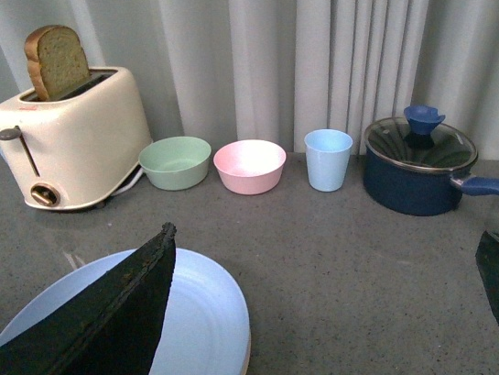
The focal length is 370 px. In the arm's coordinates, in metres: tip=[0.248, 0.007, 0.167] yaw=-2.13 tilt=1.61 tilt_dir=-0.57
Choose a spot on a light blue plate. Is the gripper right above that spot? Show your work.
Light blue plate: at (197, 310)
Spot straight below the gripper: below the image
Gap right in the image ~ -0.115 m
Gap up in the image ~ 0.183 m
Image right, in the arm's axes = (cos(yaw), sin(yaw)) = (cos(-2.13), sin(-2.13)) = (-0.531, -0.848)
Image up, in the arm's axes = (-sin(yaw), cos(yaw)) = (0.848, -0.531)
Move = gap right * image right + gap up * image up = -0.115 * (-0.531, -0.848) + 0.183 * (0.848, -0.531) = (0.216, 0.000) m
Target = tip + move = (0.248, 0.007) + (0.216, 0.000) = (0.464, 0.007) m
Distance to move = sqrt(0.216**2 + 0.000**2) = 0.216 m
Lined up (within 0.02 m)? 0.216 >= 0.02, so no
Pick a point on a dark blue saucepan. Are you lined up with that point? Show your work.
Dark blue saucepan: at (418, 165)
Spot straight below the gripper: below the image
Gap right in the image ~ 0.158 m
Gap up in the image ~ 0.356 m
Image right, in the arm's axes = (cos(yaw), sin(yaw)) = (cos(-2.13), sin(-2.13)) = (-0.531, -0.848)
Image up, in the arm's axes = (-sin(yaw), cos(yaw)) = (0.848, -0.531)
Move = gap right * image right + gap up * image up = 0.158 * (-0.531, -0.848) + 0.356 * (0.848, -0.531) = (0.218, -0.323) m
Target = tip + move = (0.248, 0.007) + (0.218, -0.323) = (0.466, -0.316) m
Distance to move = sqrt(0.218**2 + (-0.323)**2) = 0.390 m
Lined up (within 0.02 m)? 0.390 >= 0.02, so no
